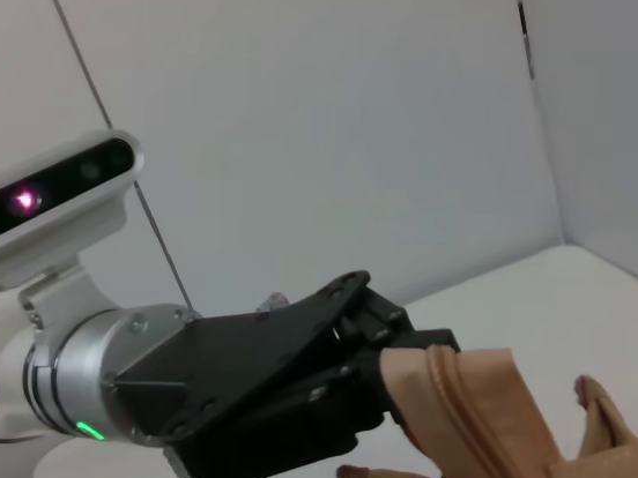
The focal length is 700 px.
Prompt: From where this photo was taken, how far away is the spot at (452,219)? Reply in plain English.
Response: The distance from the camera to the spot at (452,219) comes out to 29.7 inches.

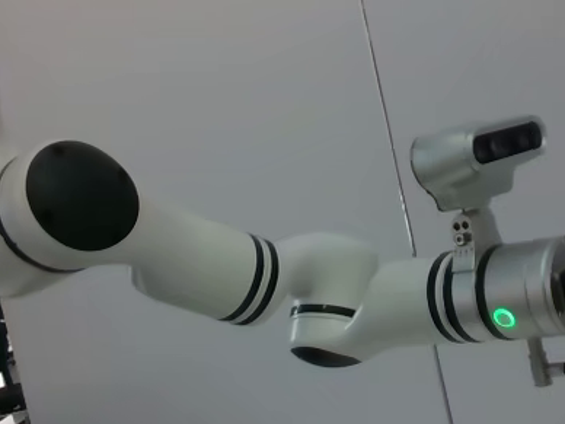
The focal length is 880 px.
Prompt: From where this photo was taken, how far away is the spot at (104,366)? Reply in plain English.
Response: The distance from the camera to the spot at (104,366) comes out to 33.5 inches.

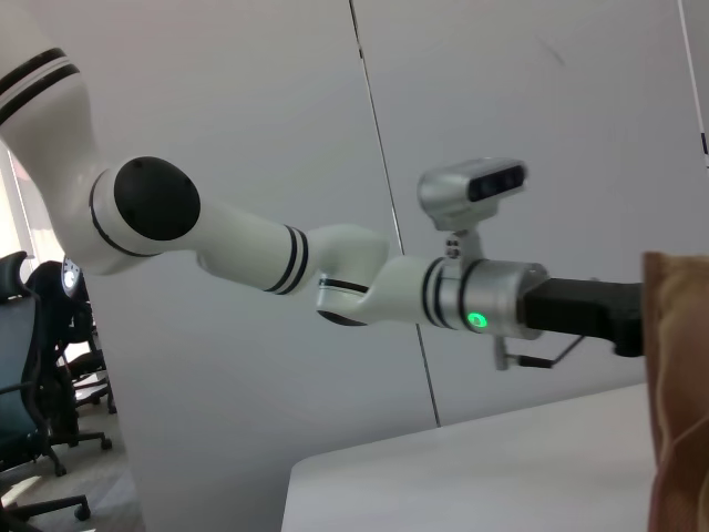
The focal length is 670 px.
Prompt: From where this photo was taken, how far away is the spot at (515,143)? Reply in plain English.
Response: The distance from the camera to the spot at (515,143) comes out to 33.3 inches.

